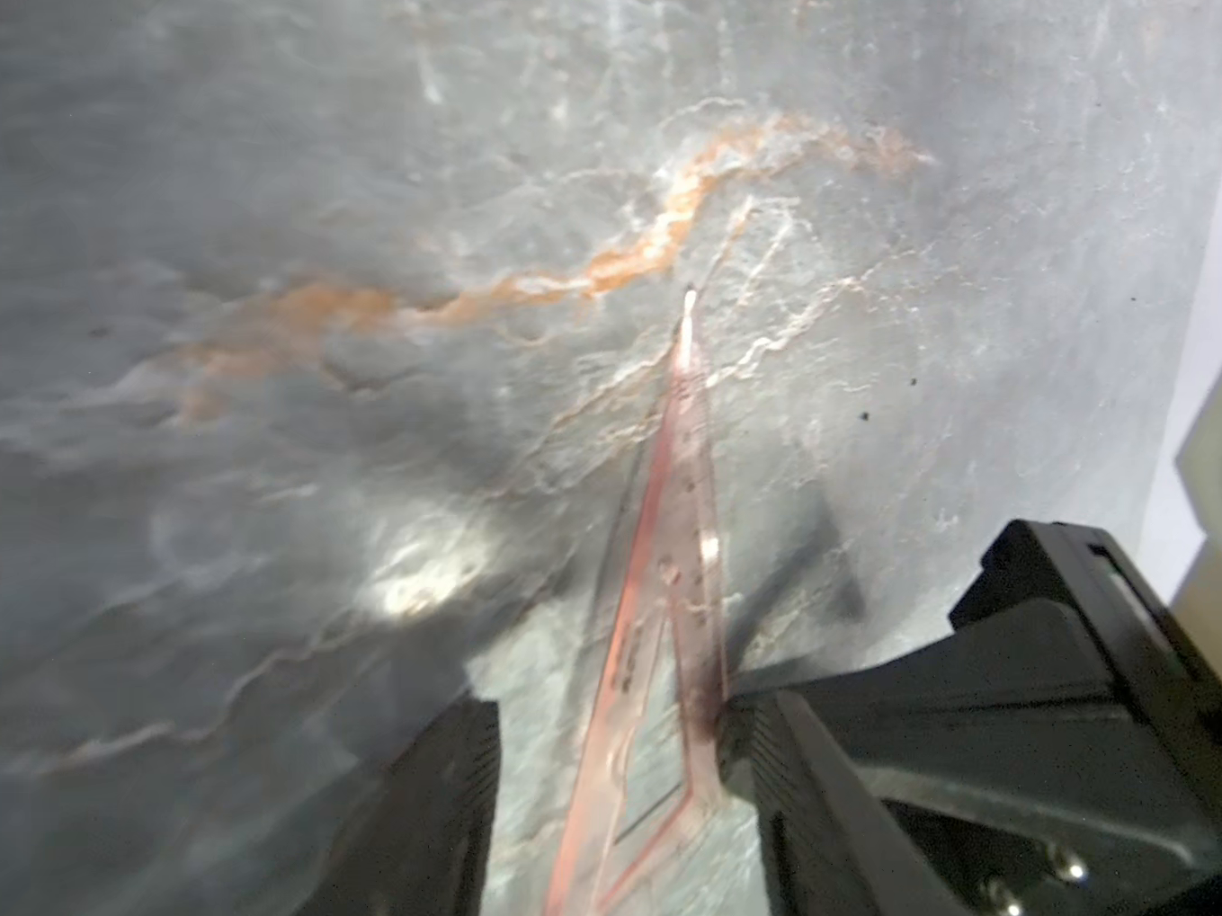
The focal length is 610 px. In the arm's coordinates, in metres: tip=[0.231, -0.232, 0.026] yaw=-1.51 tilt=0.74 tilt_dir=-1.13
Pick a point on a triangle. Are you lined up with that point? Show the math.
Triangle: pixel (661, 602)
Where the gripper would land, going straight down: (554, 677)
Error right in the picture: about 0.025 m
Error up in the picture: about 0.004 m
Picture right, in the arm's axes = (cos(yaw), sin(yaw)) = (cos(-1.51), sin(-1.51)) = (0.061, -0.998)
Picture up, in the arm's axes = (-sin(yaw), cos(yaw)) = (0.998, 0.061)
Move = error right * picture right + error up * picture up = 0.025 * (0.061, -0.998) + 0.004 * (0.998, 0.061) = (0.006, -0.025) m
Target = tip + move = (0.231, -0.232) + (0.006, -0.025) = (0.237, -0.257) m
Distance to move = sqrt(0.006^2 + (-0.025)^2) = 0.026 m
Lined up (within 0.02 m)? 0.026 >= 0.02, so no
